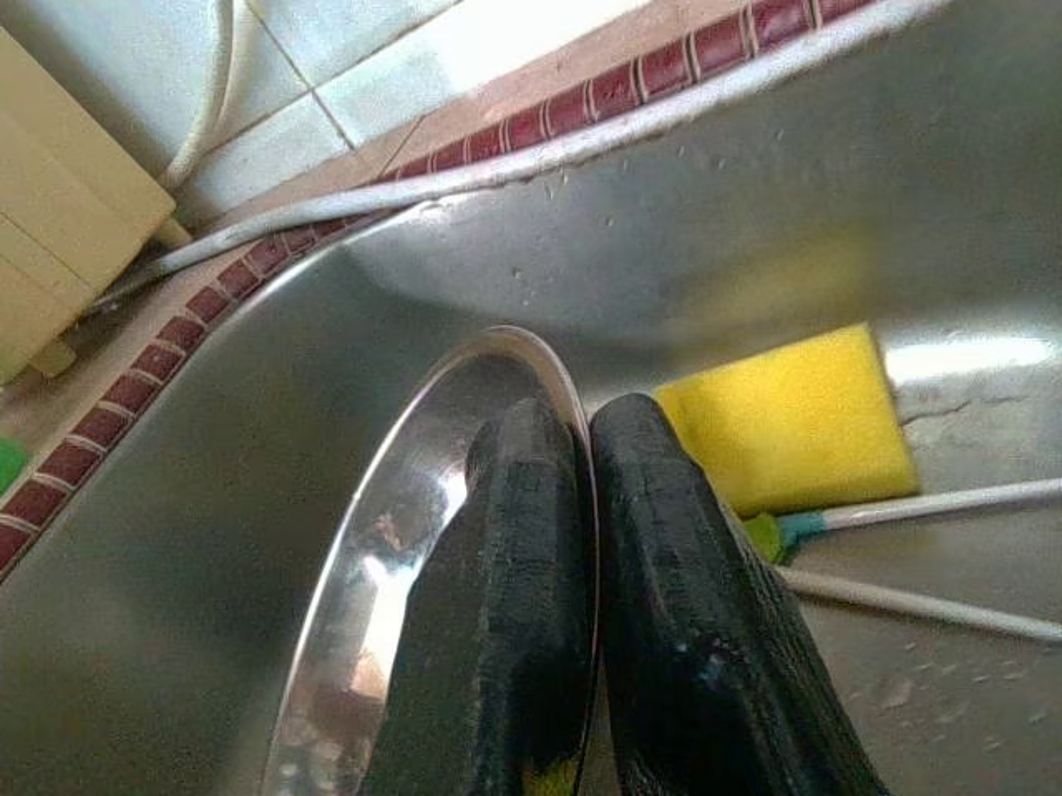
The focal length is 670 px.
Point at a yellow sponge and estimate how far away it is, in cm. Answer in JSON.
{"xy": [789, 423], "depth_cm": 26.0}
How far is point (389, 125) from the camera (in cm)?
35.3
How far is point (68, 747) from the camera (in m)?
0.24
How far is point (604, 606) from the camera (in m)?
0.07
